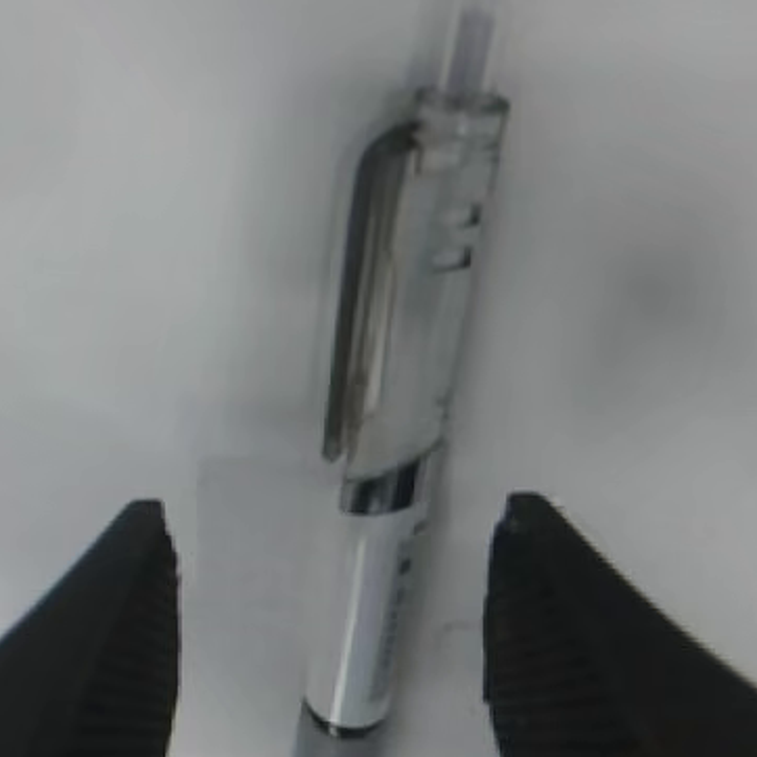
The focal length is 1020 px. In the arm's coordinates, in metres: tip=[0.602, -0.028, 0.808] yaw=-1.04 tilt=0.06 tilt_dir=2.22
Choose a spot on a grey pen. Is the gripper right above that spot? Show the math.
Grey pen: pixel (398, 477)
Going straight down, the gripper lands at: (327, 482)
Gap right in the picture: about 0.009 m
Gap up in the picture: about 0.002 m
Picture right, in the arm's axes = (cos(yaw), sin(yaw)) = (cos(-1.04), sin(-1.04)) = (0.506, -0.862)
Picture up, in the arm's axes = (-sin(yaw), cos(yaw)) = (0.862, 0.506)
Move = gap right * picture right + gap up * picture up = 0.009 * (0.506, -0.862) + 0.002 * (0.862, 0.506) = (0.006, -0.007) m
New position = tip + move = (0.602, -0.028) + (0.006, -0.007) = (0.608, -0.035) m
Distance to move = sqrt(0.006^2 + (-0.007)^2) = 0.009 m
Lined up (within 0.02 m)? 0.009 < 0.02, so yes
